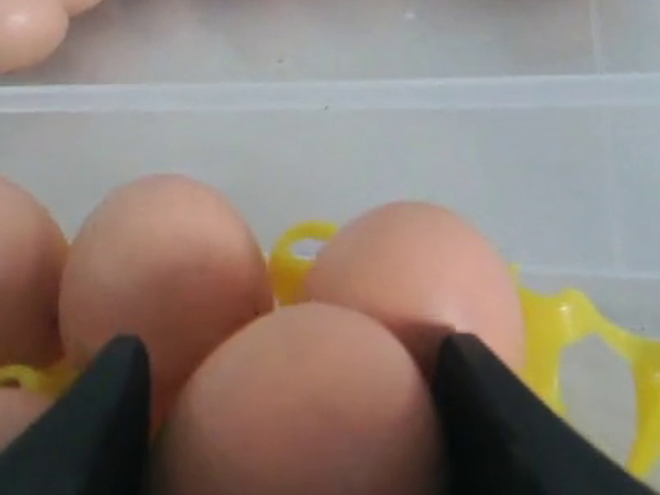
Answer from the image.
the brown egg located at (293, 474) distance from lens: 9 centimetres
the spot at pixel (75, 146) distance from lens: 20 centimetres
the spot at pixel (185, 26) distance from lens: 35 centimetres
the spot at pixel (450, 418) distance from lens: 11 centimetres
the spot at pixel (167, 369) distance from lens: 14 centimetres
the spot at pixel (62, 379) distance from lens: 16 centimetres
